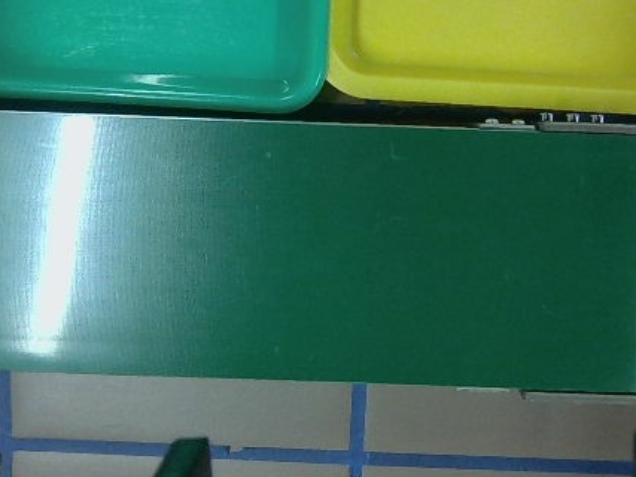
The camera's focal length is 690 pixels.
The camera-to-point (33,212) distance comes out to 408 millimetres.
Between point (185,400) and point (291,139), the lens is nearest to point (291,139).
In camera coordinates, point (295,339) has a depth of 409 millimetres.
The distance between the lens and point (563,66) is 432 millimetres.
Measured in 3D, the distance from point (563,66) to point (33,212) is 335 millimetres.
